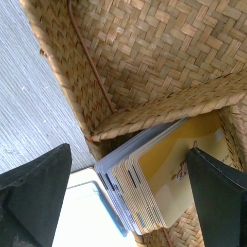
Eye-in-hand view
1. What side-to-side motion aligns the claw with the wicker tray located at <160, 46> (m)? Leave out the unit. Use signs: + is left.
-0.024
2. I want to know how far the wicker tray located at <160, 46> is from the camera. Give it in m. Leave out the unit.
0.168
